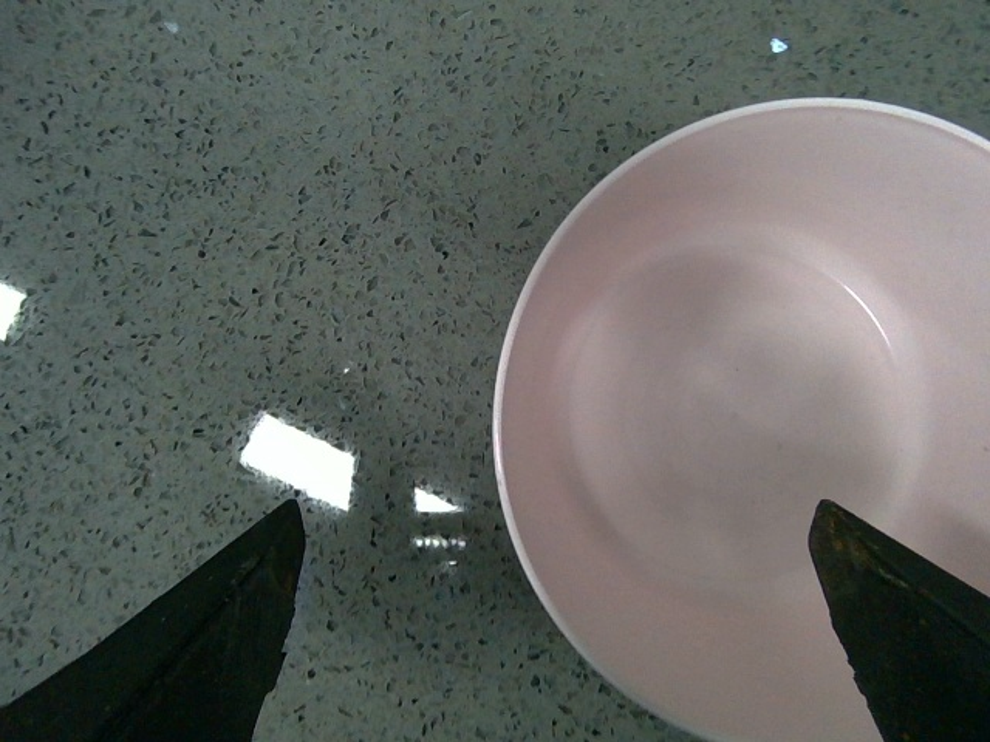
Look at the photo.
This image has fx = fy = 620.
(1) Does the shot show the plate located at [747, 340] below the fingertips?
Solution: No.
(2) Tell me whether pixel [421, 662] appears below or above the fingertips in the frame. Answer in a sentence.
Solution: Pixel [421, 662] appears below the fingertips in the frame.
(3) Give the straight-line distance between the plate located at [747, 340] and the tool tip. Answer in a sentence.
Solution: I'd put it at 7.8 centimeters.
